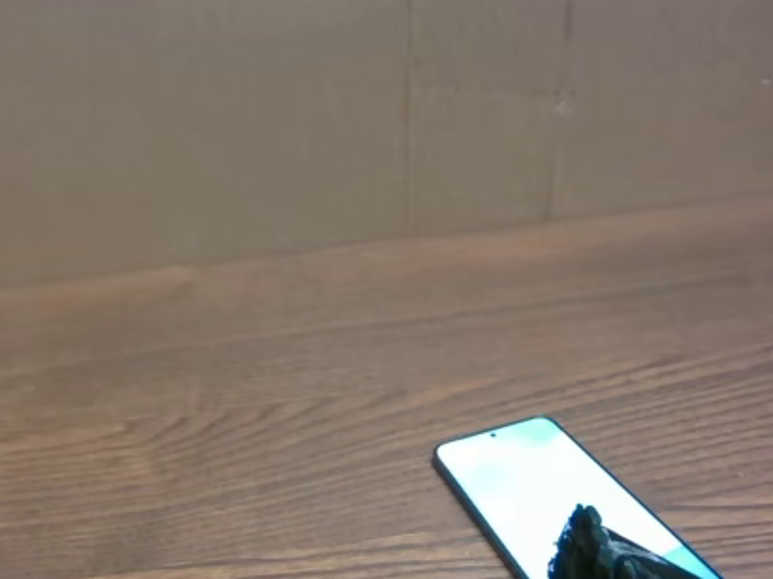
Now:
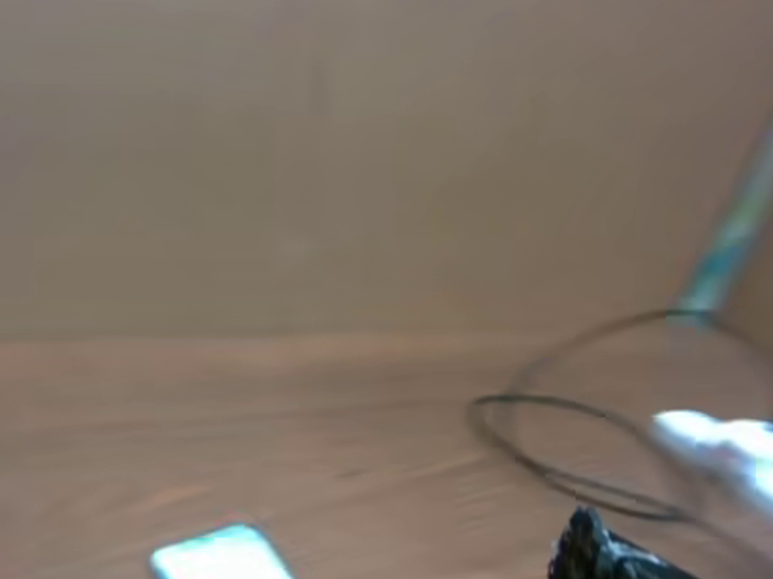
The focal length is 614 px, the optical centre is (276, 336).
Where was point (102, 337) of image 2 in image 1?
[343, 246]
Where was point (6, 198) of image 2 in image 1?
[234, 106]
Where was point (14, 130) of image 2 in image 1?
[233, 30]
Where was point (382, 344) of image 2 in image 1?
[680, 220]
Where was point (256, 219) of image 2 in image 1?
[505, 83]
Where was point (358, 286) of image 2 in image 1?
[641, 150]
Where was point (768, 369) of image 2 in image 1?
out of view
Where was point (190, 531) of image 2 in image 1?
[475, 426]
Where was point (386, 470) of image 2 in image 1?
[719, 355]
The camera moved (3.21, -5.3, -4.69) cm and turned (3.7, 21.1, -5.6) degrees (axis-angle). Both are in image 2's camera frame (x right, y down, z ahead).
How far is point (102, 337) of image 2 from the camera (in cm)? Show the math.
In image 1: (343, 246)
Lens distortion: small
With the camera's turn undone = (343, 246) rotated by (-3.7, -21.1, 5.6) degrees = (120, 281)
Shift in y = 281 - 337 = -56 px
Pixels from centre = 281 - 336 = -55 px
Depth = (focal length * move down - pixels from centre * move ahead) / shift = (614 * (-5.3) - (-55) * (-4.69)) / (-56) = (-3254.2 - 257.95) / (-56) = -3512.15 / (-56) = 62.7 cm
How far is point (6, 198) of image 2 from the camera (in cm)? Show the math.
In image 1: (234, 106)
Lens distortion: small
With the camera's turn undone = (234, 106) rotated by (-3.7, -21.1, 5.6) degrees = (17, 117)
Shift in y = 117 - 198 = -81 px
Pixels from centre = 117 - 336 = -219 px
Depth = (focal length * move down - pixels from centre * move ahead) / shift = (614 * (-5.3) - (-219) * (-4.69)) / (-81) = (-3254.2 - 1027.11) / (-81) = -4281.31 / (-81) = 52.9 cm
